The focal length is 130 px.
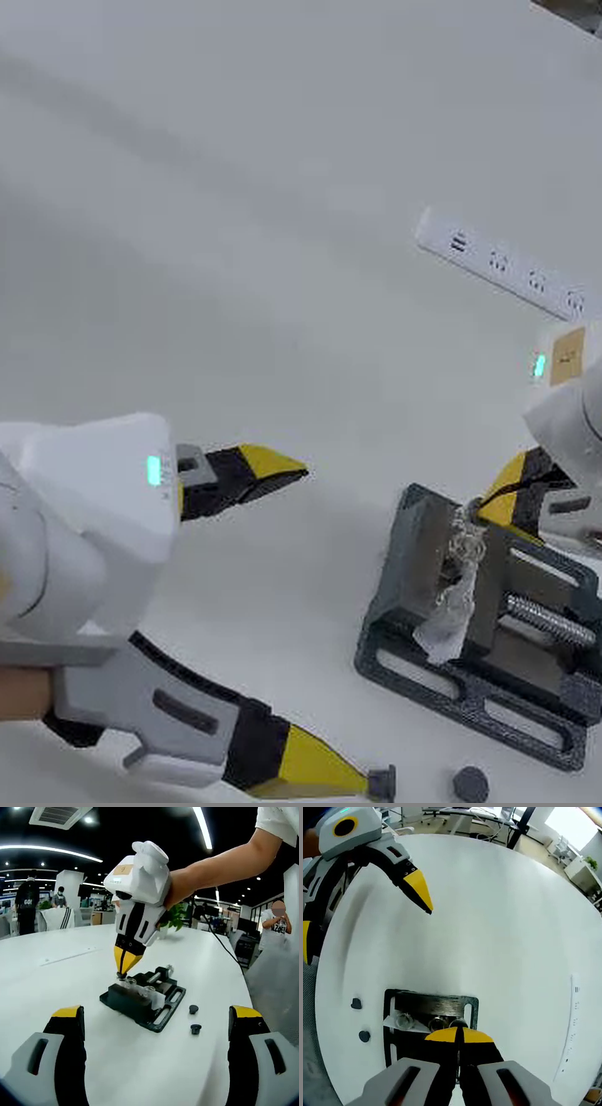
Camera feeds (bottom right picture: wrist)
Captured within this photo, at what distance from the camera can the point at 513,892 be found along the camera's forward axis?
255 millimetres

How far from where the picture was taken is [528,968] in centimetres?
20.9

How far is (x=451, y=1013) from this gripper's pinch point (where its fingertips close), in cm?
1.7

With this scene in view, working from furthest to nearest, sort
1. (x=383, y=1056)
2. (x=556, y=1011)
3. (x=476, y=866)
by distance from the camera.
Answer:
(x=476, y=866) > (x=556, y=1011) > (x=383, y=1056)

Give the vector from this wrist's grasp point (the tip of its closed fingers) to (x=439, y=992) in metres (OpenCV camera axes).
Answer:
(-0.024, -0.018, 0.060)

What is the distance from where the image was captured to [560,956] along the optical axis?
0.230 metres

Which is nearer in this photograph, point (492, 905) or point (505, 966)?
point (505, 966)

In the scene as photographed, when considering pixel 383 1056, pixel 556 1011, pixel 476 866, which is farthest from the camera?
pixel 476 866

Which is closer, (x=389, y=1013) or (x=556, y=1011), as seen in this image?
(x=389, y=1013)

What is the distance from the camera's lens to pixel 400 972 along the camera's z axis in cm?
18.3

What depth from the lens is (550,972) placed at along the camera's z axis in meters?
0.214

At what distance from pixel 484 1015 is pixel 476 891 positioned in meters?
0.226

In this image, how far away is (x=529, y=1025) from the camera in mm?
182

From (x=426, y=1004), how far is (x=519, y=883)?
0.339m

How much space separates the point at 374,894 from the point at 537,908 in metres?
0.366

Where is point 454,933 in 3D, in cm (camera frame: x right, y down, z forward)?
(0.3, -3.7, 20.9)

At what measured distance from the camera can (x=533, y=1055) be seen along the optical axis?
0.166m

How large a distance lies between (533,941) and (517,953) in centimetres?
5.4

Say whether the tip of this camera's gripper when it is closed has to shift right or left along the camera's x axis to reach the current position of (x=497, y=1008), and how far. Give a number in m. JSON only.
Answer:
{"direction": "right", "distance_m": 0.063}

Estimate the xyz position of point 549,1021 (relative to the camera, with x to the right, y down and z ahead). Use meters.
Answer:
(0.194, 0.127, 0.187)

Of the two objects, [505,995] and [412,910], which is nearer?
[505,995]

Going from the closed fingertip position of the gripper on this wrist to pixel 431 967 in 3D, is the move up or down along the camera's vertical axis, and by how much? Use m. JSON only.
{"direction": "up", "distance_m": 0.053}

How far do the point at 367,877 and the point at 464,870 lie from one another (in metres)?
0.236

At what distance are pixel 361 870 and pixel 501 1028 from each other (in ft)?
1.599

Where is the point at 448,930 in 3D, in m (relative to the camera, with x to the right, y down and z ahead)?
(-0.006, -0.043, 0.209)

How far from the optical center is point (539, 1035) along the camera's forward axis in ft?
0.583

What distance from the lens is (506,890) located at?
25.3 centimetres
